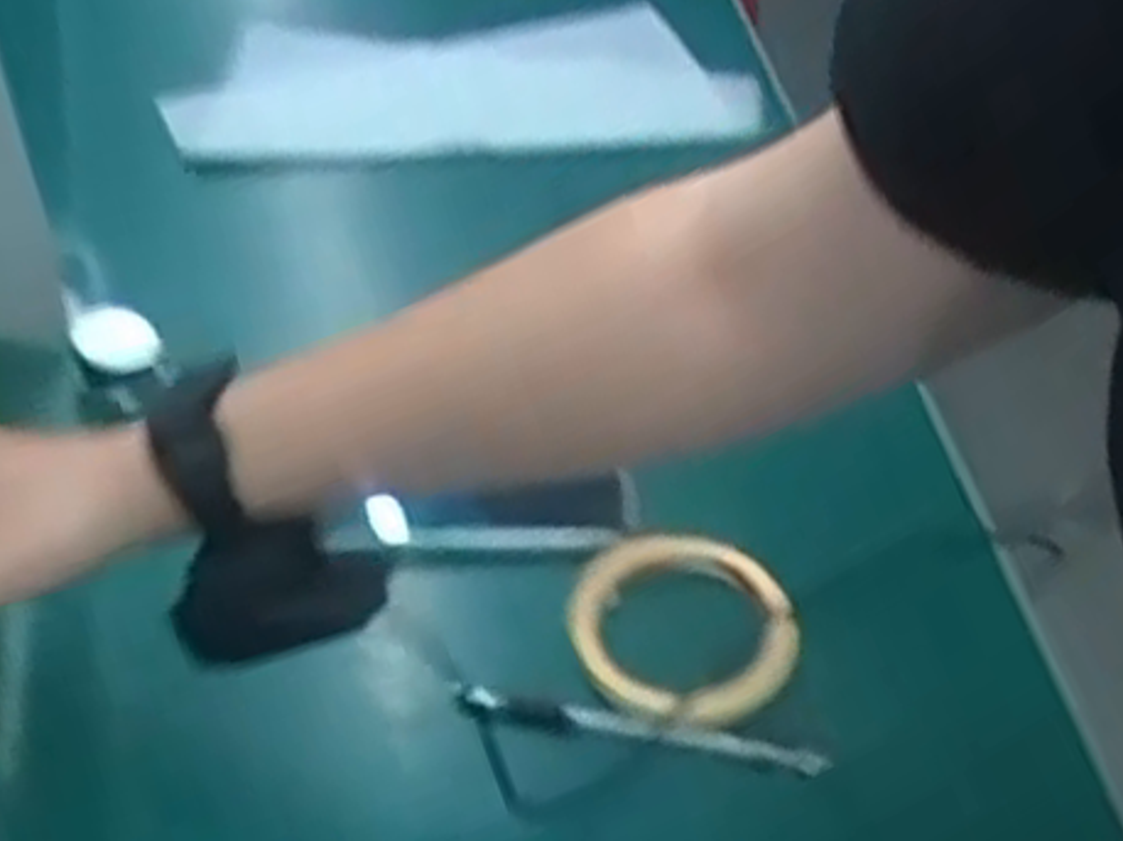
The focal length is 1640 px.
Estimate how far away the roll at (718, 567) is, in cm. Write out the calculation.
Edge pixels: (566, 631), (800, 631)
Real span ≈ 10.1 cm
Span in the image = 800 − 566 = 234 px
Distance = focal length × real span / span in the image = 1640 × 10.1 / 234 = 70.8 cm
